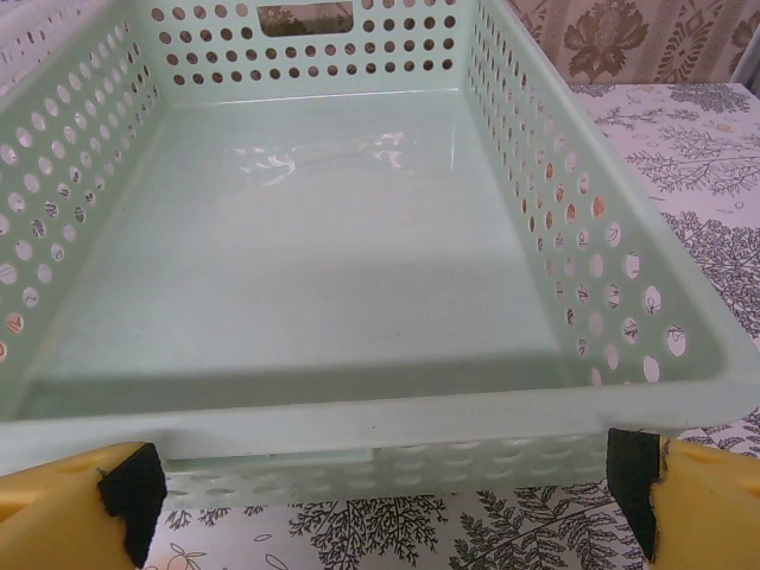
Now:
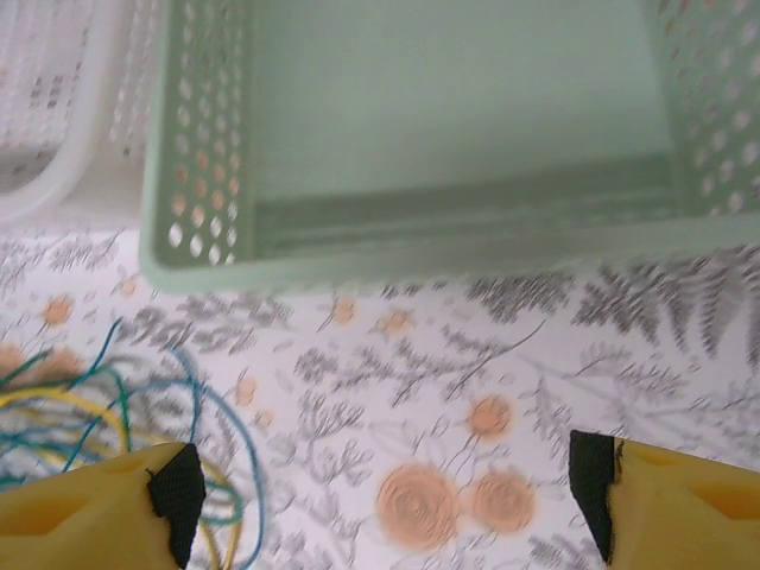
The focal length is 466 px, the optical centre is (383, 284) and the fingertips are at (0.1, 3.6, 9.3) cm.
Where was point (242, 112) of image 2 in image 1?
[59, 274]
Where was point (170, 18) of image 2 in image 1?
out of view
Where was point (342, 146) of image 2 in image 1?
[172, 320]
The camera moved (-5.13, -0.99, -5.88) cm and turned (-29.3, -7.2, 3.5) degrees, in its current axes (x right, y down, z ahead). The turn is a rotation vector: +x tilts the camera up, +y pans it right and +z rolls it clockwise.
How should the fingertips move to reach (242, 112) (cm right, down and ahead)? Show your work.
Match in image 1: (59, 274)
Lens distortion: small
With the camera's turn undone = (59, 274) rotated by (29.3, 7.2, -3.5) degrees = (95, 42)
Shift in x = 95 − 242 = -147 px
Pixels from centre = 95 − 383 = -288 px
Depth = (focal length × move right − pixels from centre × move ahead) / shift = (466 × (-5.13) − (-288) × (-5.88)) / (-147) = (-2390.58 − 1693.44) / (-147) = -4084.02 / (-147) = 27.8 cm
Right of the camera ≈ -8.5 cm
Down from the camera ≈ -10.4 cm
From the fingertips = (right, down, depth) − fingertips = (-8.5, -10.4, 27.8) − (0.1, 3.6, 9.3) = (-8.6, -14.0, 18.5) cm
Between the fingers? no
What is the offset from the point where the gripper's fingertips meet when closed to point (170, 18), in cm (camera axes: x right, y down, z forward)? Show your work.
Match in image 1: out of view, so can't triangulate
Depth ≈ 20.1 cm
Right of the camera ≈ -9.3 cm
Down from the camera ≈ -11.7 cm
From the fingertips = (right, down, depth) − fingertips = (-9.3, -11.7, 20.1) − (0.1, 3.6, 9.3) = (-9.4, -15.3, 10.8) cm
Between the fingers? no
